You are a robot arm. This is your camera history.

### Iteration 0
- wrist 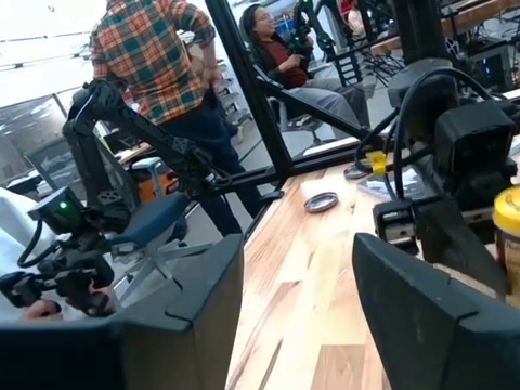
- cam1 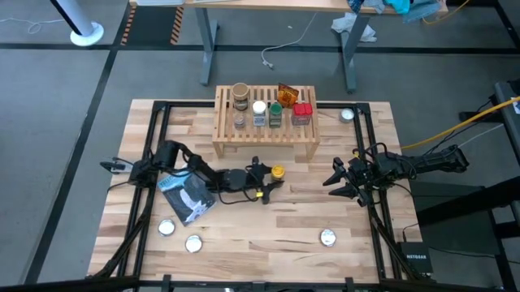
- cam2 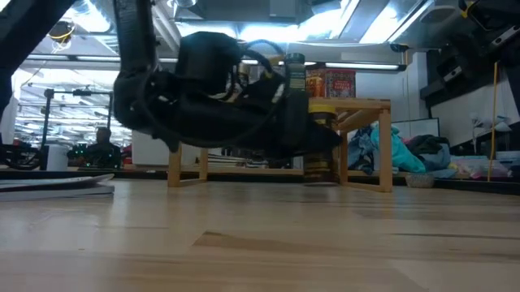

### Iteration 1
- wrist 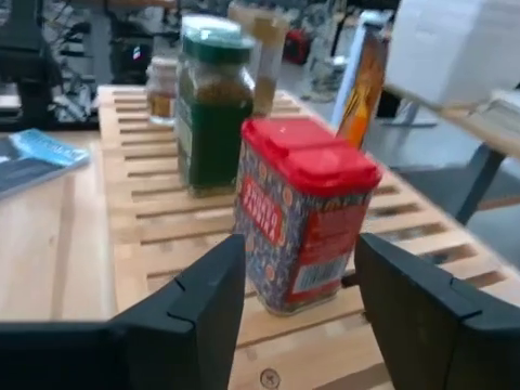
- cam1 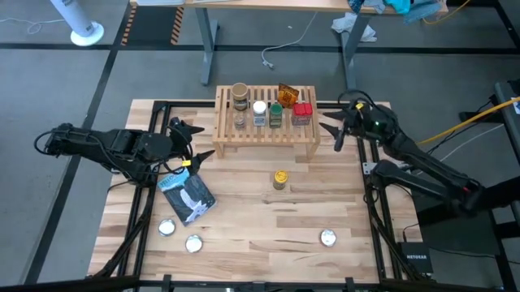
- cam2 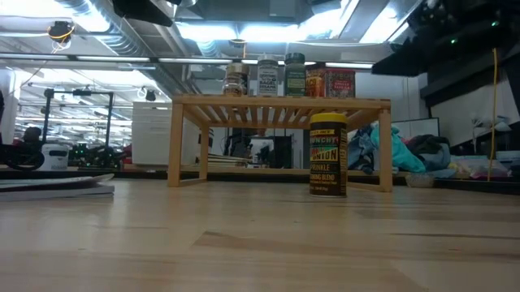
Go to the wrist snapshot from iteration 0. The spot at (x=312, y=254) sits 49.1 cm from the camera.
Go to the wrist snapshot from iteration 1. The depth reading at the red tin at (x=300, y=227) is 14.9 cm.
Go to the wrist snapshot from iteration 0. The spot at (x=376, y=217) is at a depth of 27.8 cm.
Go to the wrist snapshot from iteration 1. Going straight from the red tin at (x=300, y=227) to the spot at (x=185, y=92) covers 12.8 cm.
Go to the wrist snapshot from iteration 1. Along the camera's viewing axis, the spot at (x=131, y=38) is 244.2 cm out.
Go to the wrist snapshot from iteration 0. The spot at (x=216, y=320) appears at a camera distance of 7.1 cm.
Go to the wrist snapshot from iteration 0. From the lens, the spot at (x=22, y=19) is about 438.2 cm away.
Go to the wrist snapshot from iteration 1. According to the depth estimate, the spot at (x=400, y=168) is 242.9 cm from the camera.
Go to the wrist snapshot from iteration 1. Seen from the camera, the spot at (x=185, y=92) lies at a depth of 22.7 cm.
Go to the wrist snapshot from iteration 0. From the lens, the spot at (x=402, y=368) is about 7.7 cm away.
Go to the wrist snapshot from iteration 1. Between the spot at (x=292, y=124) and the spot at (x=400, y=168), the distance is 245.4 cm.
